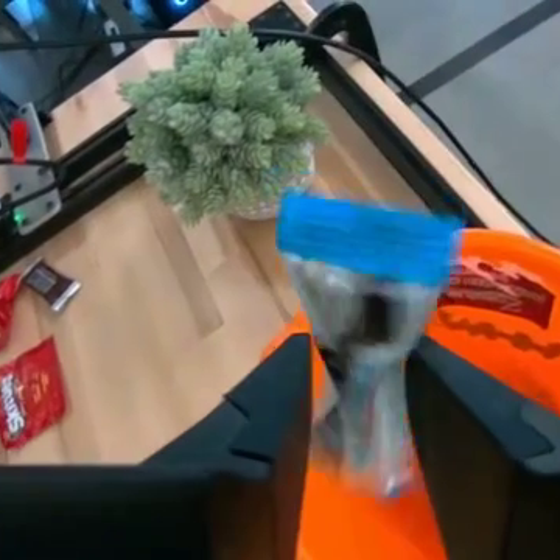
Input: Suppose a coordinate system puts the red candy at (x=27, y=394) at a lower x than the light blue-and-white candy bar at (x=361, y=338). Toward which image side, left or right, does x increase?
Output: right
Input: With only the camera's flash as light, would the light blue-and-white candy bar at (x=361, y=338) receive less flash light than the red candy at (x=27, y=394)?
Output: no
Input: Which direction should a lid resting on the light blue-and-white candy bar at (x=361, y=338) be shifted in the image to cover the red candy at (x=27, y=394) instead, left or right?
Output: left
